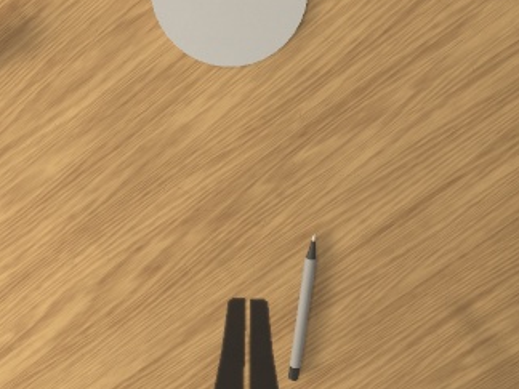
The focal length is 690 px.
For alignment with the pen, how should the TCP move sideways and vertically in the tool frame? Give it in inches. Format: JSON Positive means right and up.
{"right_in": 1.3, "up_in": -7.2}
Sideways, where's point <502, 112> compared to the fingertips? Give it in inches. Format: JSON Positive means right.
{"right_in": 5.9}
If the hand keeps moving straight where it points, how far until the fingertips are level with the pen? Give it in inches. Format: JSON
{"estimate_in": 10.8}
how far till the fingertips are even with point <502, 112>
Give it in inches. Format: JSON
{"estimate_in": 11.1}
